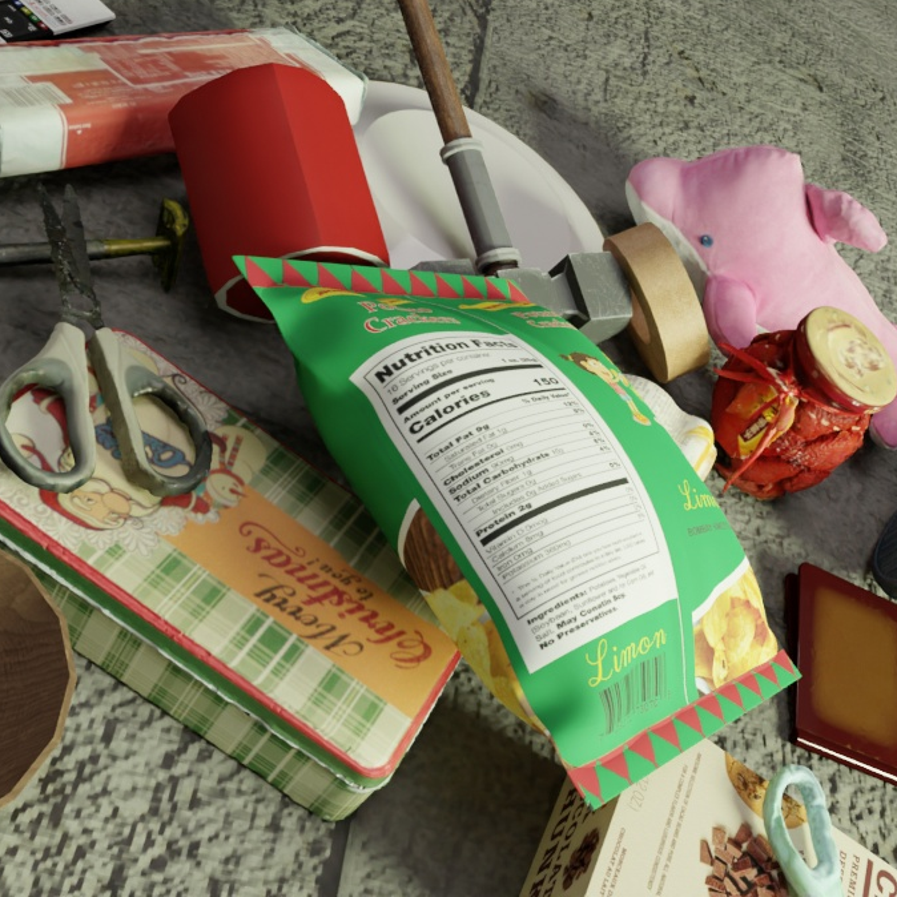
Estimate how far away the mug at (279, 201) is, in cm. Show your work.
Endpoints: (202, 85), (271, 320)
True size ≈ 12.3 cm
Size in the image = √((271 − 202)² + (320 − 85)²) = 245 px
Focal length ≈ 1220 px
Depth = focal length × true size / size in the image = 1220 × 12.3 / 245 = 61.2 cm
